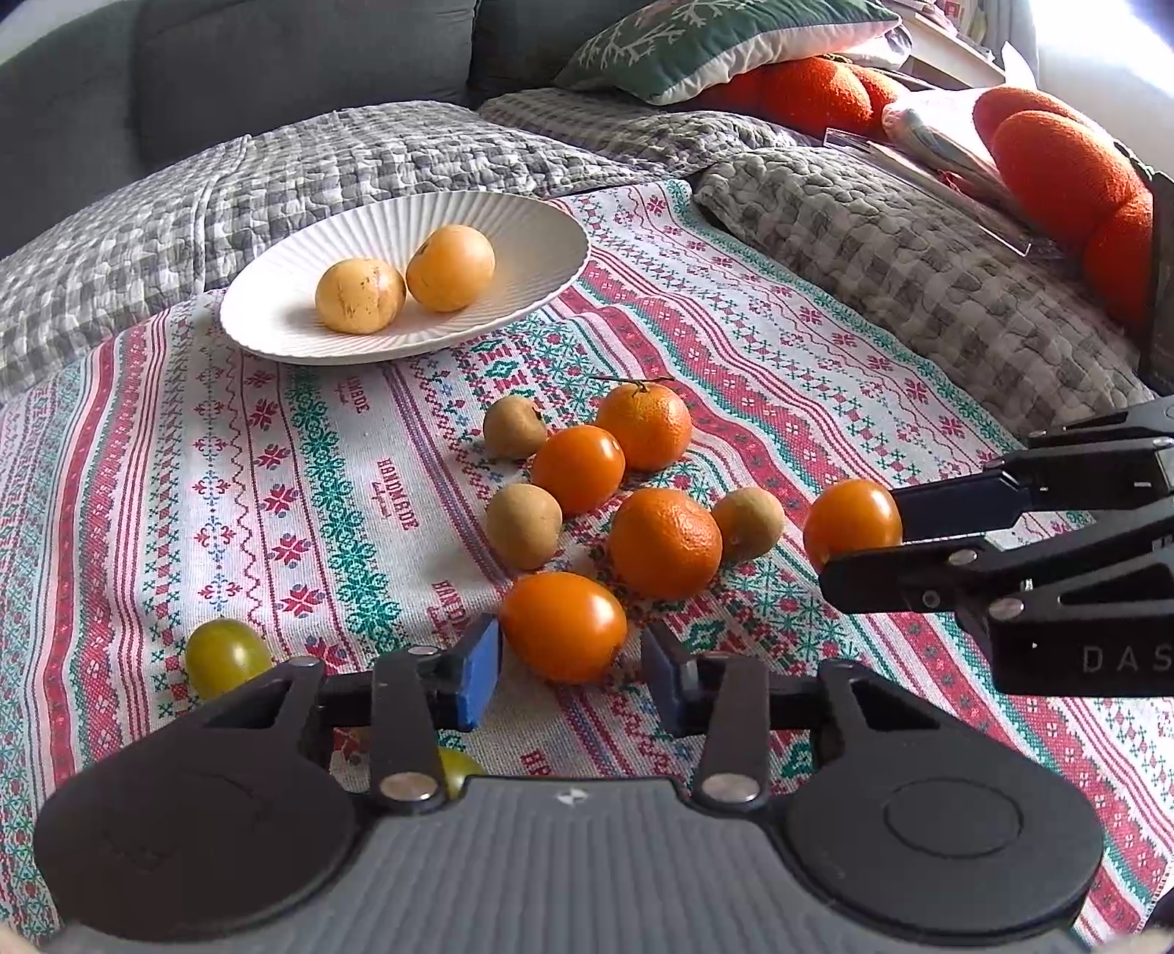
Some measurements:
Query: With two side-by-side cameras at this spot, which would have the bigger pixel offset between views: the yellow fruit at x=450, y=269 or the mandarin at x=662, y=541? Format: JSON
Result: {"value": "the mandarin"}
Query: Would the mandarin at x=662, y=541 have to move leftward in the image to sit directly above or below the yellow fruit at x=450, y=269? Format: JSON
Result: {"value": "yes"}
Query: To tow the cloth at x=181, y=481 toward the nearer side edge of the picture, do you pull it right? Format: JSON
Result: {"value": "no"}
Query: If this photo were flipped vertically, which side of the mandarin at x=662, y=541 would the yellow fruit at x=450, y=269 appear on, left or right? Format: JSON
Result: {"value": "left"}
